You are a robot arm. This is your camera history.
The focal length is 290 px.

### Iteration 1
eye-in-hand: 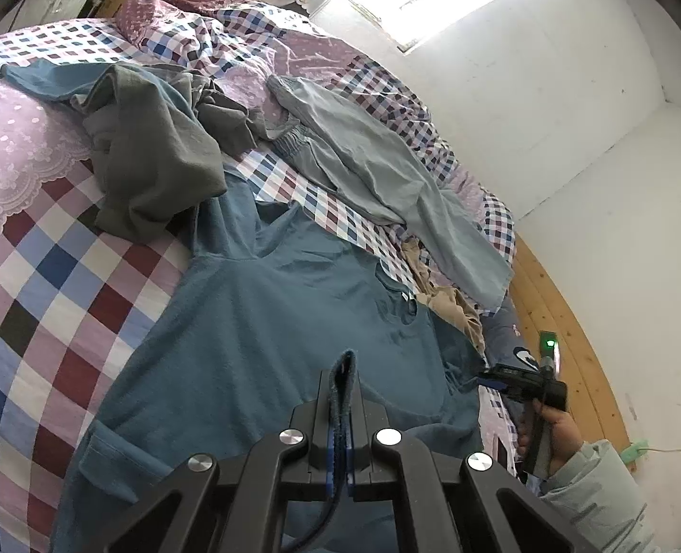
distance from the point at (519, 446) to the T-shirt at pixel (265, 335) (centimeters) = 39.3

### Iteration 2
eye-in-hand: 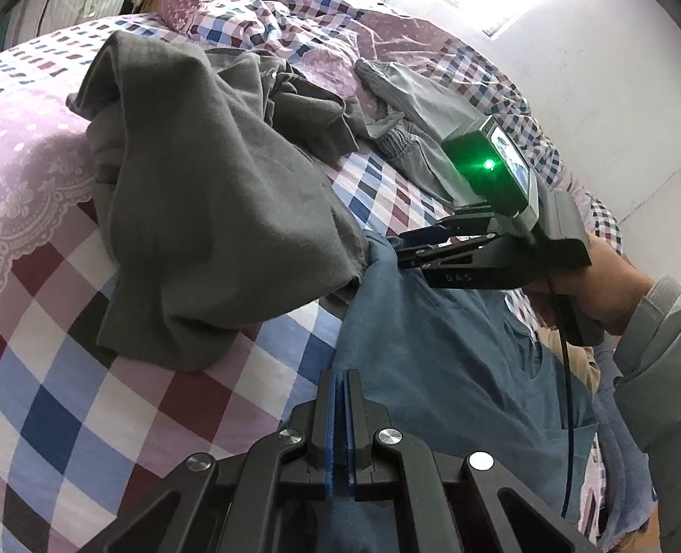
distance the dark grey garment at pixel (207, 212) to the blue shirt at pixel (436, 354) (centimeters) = 19.1
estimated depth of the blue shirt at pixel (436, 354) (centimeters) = 21.4
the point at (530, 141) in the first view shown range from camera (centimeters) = 124.1

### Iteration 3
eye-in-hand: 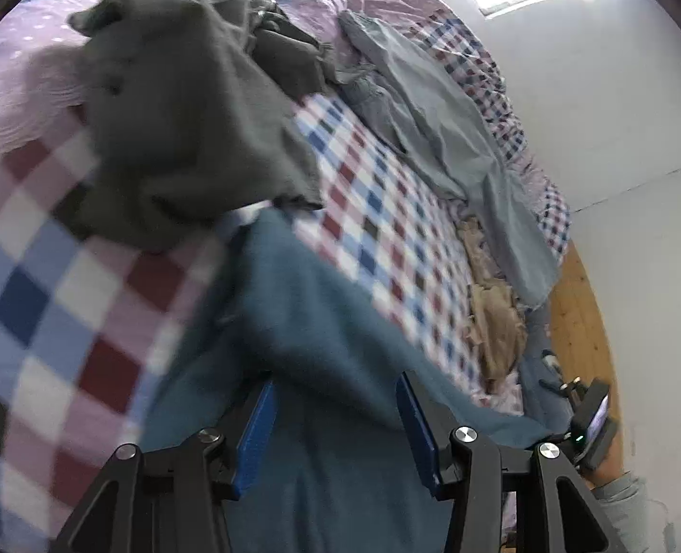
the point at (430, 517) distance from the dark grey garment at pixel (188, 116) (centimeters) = 31.7
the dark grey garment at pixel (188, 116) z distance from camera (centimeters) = 9.5
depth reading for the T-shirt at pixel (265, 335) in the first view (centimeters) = 22.4
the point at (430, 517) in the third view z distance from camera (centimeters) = 18.0
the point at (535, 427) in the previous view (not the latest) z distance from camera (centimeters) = 26.2
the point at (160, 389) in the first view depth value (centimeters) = 14.0
